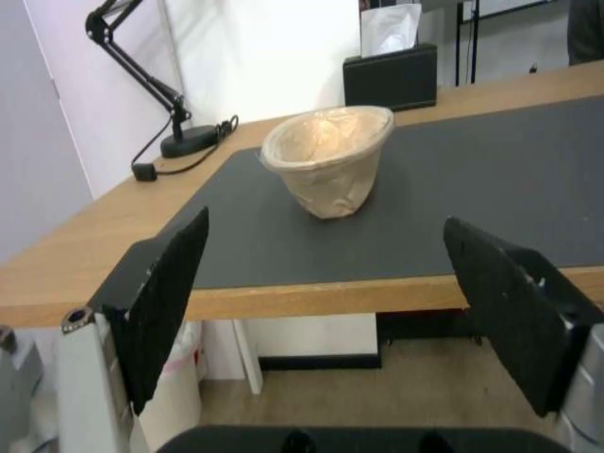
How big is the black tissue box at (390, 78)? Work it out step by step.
Physical span ≈ 19.4 cm
Endpoints: (344, 85), (436, 73)
Span in pixels = √((436 - 344)² + (85 - 73)²) = 93 px
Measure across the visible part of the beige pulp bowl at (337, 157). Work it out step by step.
Physical span ≈ 13.5 cm
Endpoints: (269, 133), (376, 171)
Span in pixels = √((376 - 269)² + (171 - 133)²) = 114 px
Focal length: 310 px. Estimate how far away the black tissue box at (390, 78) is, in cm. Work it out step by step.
Distance = focal length × physical span / span in pixels = 310 × 19.4 / 93 = 64.7 cm
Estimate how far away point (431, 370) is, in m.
1.146
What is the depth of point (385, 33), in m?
0.683
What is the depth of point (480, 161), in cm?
40.0
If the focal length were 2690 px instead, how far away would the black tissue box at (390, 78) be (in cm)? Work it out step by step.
Distance = focal length × physical span / span in pixels = 2690 × 19.4 / 93 = 561.1 cm
